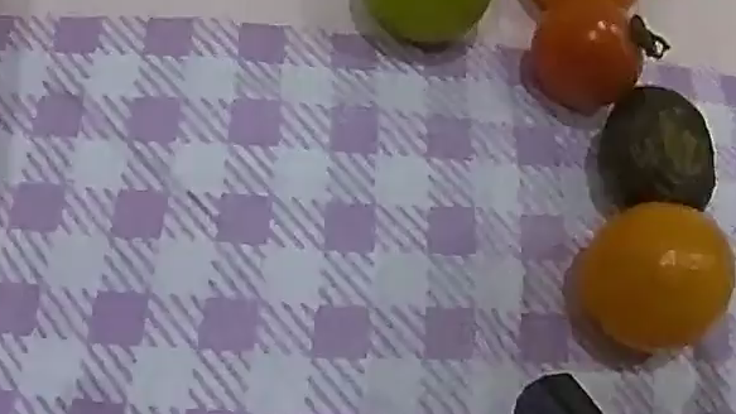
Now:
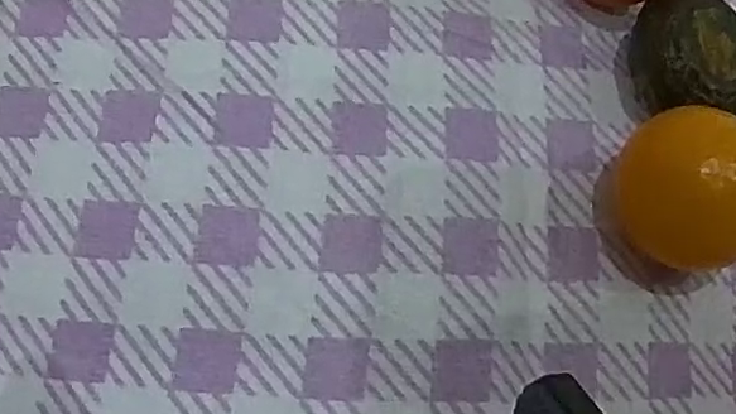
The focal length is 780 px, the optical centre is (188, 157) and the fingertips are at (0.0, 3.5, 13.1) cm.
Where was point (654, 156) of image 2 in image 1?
[619, 248]
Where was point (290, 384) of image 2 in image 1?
out of view
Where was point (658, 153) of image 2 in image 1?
[622, 246]
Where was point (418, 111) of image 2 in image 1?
[403, 209]
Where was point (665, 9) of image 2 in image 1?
[633, 111]
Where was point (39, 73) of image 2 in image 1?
[55, 171]
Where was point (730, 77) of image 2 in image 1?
[692, 172]
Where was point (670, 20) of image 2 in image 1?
[637, 121]
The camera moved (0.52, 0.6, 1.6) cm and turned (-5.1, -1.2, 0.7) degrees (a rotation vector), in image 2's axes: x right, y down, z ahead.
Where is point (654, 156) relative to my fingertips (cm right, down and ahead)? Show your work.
In image 1: (619, 248)
Lens distortion: too large to triangulate
Depth by eye ~ 14.1 cm
Right of the camera ~ 9.7 cm
Down from the camera ~ 0.0 cm
From the fingertips = (right, down, depth) - fingertips = (9.7, 0.0, 14.1) - (0.0, 3.5, 13.1) = (9.7, -3.5, 1.0) cm
Between the fingers? no
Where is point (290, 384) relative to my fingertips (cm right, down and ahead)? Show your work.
In image 1: out of view, so can't triangulate
Depth by eye ~ 14.9 cm
Right of the camera ~ 2.0 cm
Down from the camera ~ 4.5 cm
From the fingertips = (right, down, depth) - fingertips = (2.0, 4.5, 14.9) - (0.0, 3.5, 13.1) = (2.0, 1.0, 1.8) cm
Between the fingers? maybe
